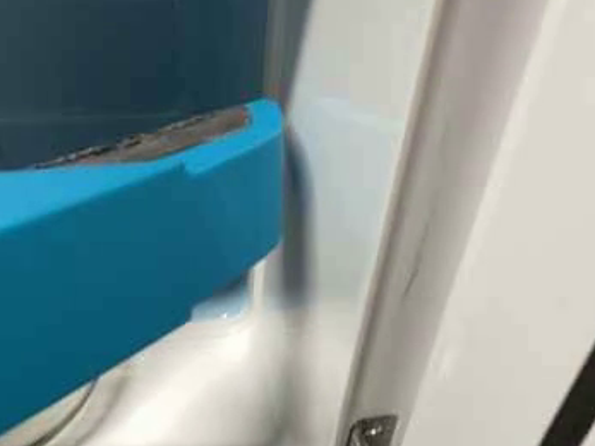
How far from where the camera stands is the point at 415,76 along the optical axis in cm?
11.5

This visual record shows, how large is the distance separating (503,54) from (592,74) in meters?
0.016

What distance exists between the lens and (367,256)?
14.4 centimetres

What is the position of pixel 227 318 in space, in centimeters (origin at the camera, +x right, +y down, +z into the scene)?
(-2.4, 3.3, 25.8)

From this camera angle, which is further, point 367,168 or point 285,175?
point 285,175

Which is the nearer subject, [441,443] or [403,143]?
[403,143]

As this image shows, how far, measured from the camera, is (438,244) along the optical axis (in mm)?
138

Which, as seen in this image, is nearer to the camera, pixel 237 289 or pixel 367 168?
pixel 367 168

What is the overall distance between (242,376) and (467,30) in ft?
0.516

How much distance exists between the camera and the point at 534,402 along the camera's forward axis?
0.128 meters

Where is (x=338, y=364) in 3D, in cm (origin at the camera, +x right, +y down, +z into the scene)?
(0.9, 3.2, 16.9)

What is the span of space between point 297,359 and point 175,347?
0.194 ft

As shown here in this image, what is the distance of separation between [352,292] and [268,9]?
8.6 centimetres

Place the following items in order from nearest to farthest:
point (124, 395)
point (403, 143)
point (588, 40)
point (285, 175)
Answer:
1. point (588, 40)
2. point (403, 143)
3. point (285, 175)
4. point (124, 395)

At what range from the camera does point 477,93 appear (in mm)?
118

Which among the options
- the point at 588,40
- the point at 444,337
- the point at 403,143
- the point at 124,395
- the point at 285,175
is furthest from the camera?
the point at 124,395

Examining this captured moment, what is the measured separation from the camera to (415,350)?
15.6 cm

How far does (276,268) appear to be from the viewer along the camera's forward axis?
219mm

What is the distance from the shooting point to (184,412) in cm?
23.0

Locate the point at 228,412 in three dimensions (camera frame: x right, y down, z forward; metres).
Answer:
(-0.021, 0.059, 0.231)

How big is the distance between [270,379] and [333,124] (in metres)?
0.106

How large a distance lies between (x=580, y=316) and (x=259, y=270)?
141mm

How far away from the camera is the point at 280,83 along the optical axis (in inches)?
7.67
